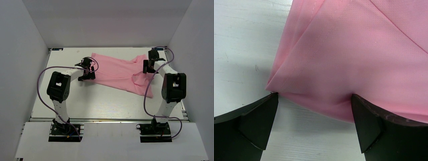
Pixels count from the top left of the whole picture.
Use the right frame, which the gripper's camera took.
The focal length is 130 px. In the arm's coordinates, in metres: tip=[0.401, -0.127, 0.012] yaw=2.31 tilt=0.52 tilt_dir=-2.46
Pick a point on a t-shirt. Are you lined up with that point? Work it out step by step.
T-shirt: pixel (354, 50)
Spot straight below the gripper: (313, 96)
Gap right in the image ≈ 0.042 m
Gap up in the image ≈ 0.050 m
Image right, in the arm's axes = (cos(yaw), sin(yaw)) = (cos(2.31), sin(2.31)) = (-0.674, 0.739)
Image up, in the arm's axes = (-sin(yaw), cos(yaw)) = (-0.739, -0.674)
Move = gap right * image right + gap up * image up = 0.042 * (-0.674, 0.739) + 0.050 * (-0.739, -0.674) = (-0.065, -0.003) m
Target = tip + move = (0.401, -0.127) + (-0.065, -0.003) = (0.336, -0.130) m
Distance to move = sqrt((-0.065)^2 + (-0.003)^2) = 0.065 m
Lined up (within 0.02 m)? 0.065 >= 0.02, so no
